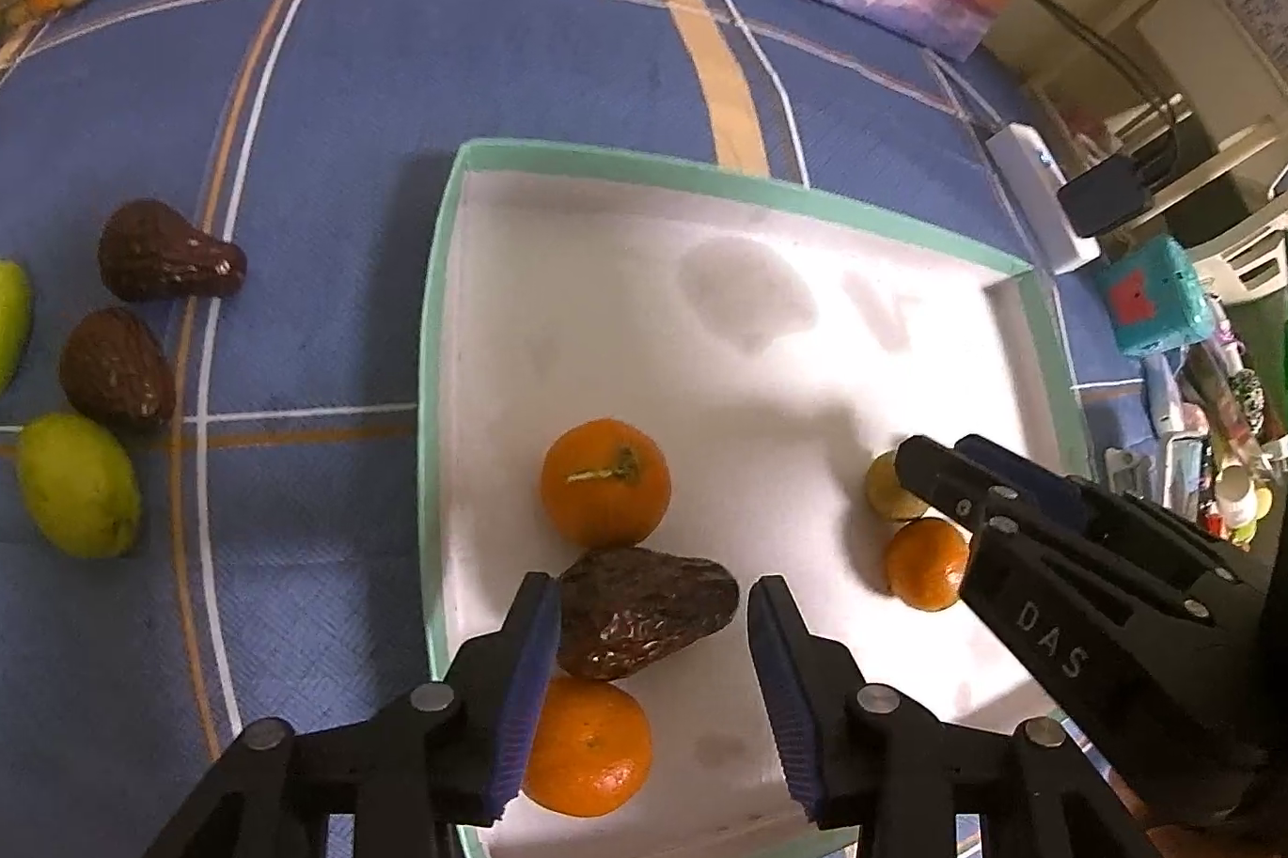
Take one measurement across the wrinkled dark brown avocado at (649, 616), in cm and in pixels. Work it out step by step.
Real size ≈ 2.9 cm
Opposite edges: (648, 665), (651, 551)
Size in pixels = √((651 - 648)² + (665 - 551)²) = 114 px
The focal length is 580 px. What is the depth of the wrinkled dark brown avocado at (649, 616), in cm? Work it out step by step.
Distance = focal length · real size / size in pixels = 580 · 2.9 / 114 = 14.8 cm
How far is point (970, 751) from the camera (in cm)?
6.5
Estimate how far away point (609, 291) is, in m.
0.191
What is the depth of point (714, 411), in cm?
19.3
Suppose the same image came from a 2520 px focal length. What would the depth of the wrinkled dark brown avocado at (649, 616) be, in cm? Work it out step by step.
Distance = focal length · real size / size in pixels = 2520 · 2.9 / 114 = 64.1 cm
